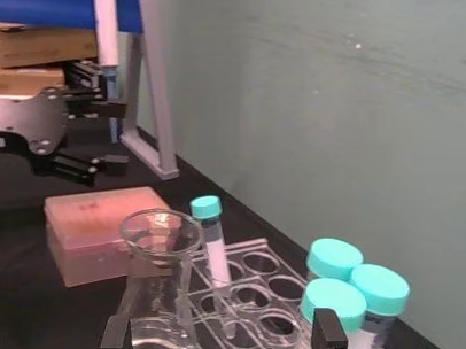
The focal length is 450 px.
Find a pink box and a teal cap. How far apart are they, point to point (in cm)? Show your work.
Pink box: pixel (86, 246), depth ≈ 40.7 cm
Teal cap: pixel (385, 289), depth ≈ 26.3 cm
Offset in the image plane ≈ 21.1 cm
Depth offset = 40.7 − 26.3 = 14.4 cm
Straight-line distance = √(offset in the image plane² + depth offset²) = √(21.1² + 14.4²) = 25.5 cm
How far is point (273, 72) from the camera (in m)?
1.065
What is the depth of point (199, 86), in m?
1.345
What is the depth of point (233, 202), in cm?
62.2
